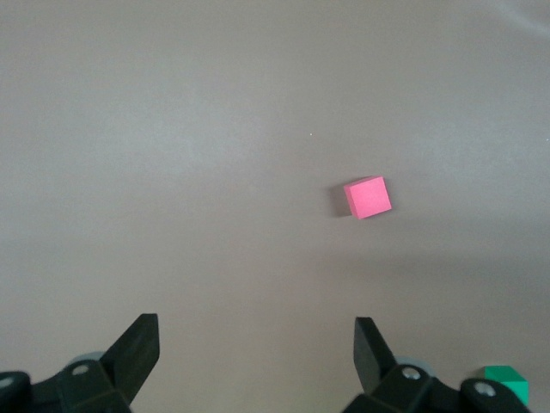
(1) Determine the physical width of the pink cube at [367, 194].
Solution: 6.6 centimetres
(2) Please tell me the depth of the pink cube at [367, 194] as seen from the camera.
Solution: 57.5 centimetres
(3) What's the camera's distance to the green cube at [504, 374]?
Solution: 63.6 centimetres
